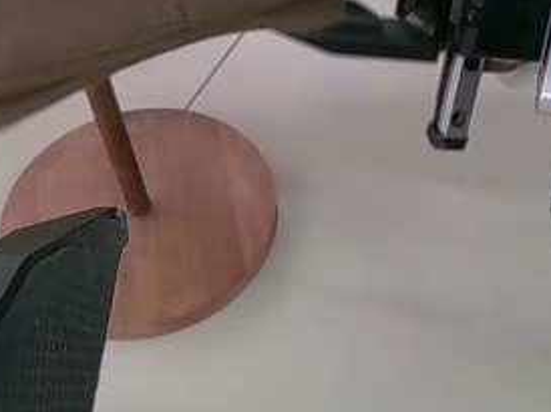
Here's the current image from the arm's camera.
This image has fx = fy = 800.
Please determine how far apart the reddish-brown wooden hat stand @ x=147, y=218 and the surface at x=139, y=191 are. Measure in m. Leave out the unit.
0.018
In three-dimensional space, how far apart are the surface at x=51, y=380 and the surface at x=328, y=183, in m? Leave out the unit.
0.350
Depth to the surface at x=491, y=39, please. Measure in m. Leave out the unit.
0.242
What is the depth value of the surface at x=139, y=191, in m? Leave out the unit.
0.391
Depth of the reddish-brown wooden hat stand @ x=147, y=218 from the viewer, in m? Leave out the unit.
0.403
